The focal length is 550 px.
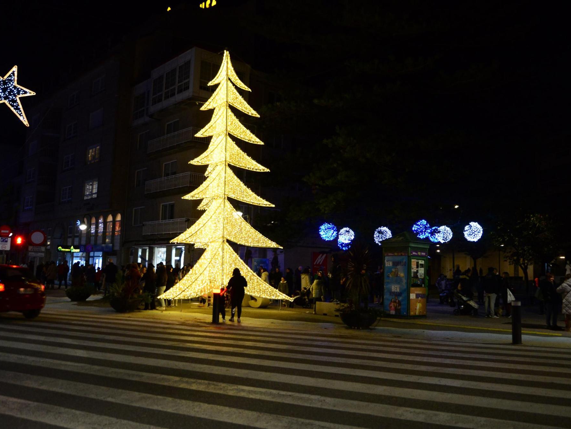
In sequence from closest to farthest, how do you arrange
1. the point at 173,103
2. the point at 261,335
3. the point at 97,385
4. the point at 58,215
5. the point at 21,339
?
1. the point at 97,385
2. the point at 21,339
3. the point at 261,335
4. the point at 173,103
5. the point at 58,215

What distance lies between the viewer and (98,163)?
43.3 meters

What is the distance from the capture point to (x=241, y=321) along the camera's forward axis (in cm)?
1673

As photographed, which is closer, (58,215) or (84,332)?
(84,332)

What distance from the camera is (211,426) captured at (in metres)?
5.15

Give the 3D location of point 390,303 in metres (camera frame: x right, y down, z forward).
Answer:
(3.72, 3.14, 19.41)

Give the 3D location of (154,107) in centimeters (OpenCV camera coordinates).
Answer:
(-927, -754, 3832)

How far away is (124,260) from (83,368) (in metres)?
34.8

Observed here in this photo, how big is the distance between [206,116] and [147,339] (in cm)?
2691

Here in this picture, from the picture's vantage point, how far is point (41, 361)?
8.33 metres

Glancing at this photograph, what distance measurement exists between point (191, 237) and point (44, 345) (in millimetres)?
10164

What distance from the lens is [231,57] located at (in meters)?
37.2

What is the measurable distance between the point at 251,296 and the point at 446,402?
677 inches

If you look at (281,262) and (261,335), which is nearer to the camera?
(261,335)

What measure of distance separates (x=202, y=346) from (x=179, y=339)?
125cm

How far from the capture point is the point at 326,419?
5476 millimetres

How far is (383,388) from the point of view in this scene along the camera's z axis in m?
6.97

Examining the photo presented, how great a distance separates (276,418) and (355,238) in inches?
856

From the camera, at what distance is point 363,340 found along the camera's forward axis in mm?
12609

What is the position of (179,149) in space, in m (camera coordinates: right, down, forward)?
(-7.19, -4.38, 36.89)

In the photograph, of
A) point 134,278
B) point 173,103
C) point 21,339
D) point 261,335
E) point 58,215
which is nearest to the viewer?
point 21,339

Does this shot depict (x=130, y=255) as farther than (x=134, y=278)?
Yes

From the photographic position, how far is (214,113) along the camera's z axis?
21.3 m
